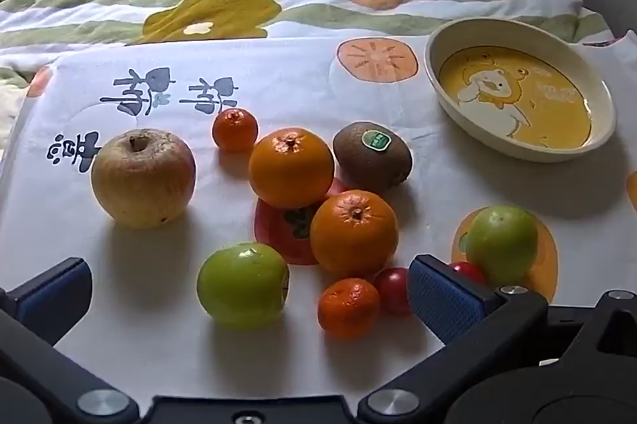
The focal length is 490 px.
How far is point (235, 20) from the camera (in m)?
0.861
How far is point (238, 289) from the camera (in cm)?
27.4
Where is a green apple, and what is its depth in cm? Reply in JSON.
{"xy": [244, 280], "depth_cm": 27.6}
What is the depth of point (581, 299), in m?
0.285
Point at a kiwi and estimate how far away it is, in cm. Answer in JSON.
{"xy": [375, 160], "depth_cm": 34.7}
